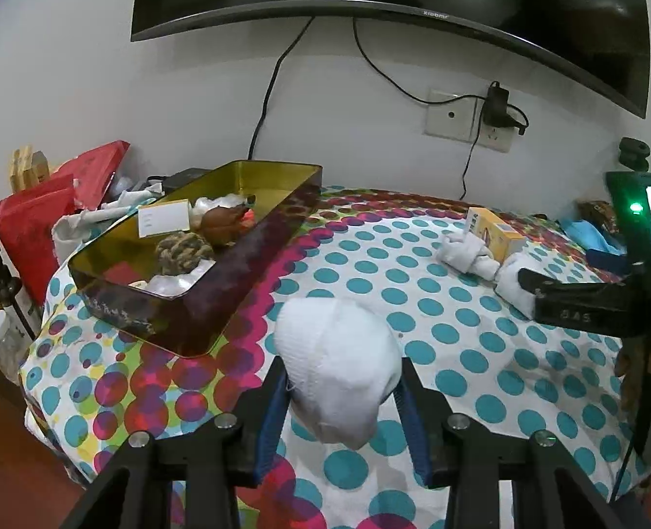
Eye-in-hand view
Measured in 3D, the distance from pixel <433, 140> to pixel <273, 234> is 35.5 centimetres.
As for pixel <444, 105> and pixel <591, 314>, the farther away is pixel <444, 105>.
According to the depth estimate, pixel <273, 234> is 29.4 centimetres from the camera.
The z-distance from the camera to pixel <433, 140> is 47.2 centimetres.
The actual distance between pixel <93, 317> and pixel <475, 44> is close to 65.3 centimetres.
